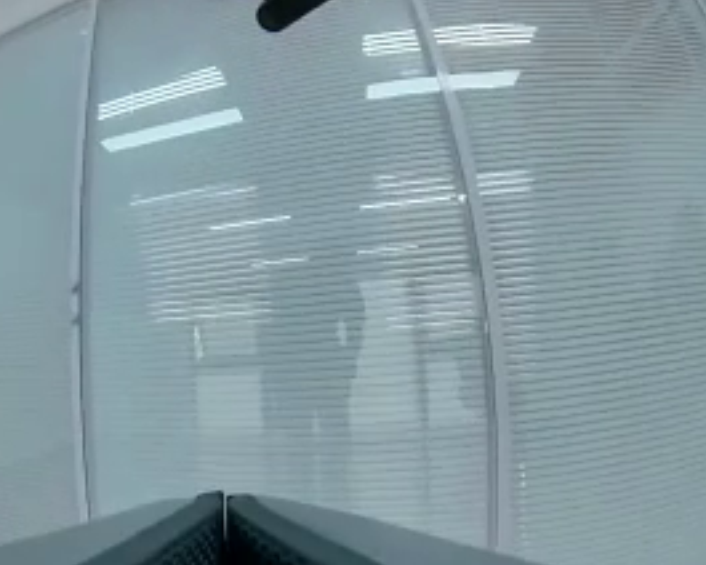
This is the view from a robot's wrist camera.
From the lens, the spot at pixel (345, 91) is about 105.2 cm away.
The camera is separated from the spot at pixel (512, 427) by 92.1 cm.
A string stretched from the spot at pixel (70, 145) to the spot at pixel (161, 91) would measure 34.0 cm.
The spot at pixel (257, 363) appears at a camera distance of 92.7 cm.
The spot at pixel (161, 91) is at a depth of 104.7 cm.
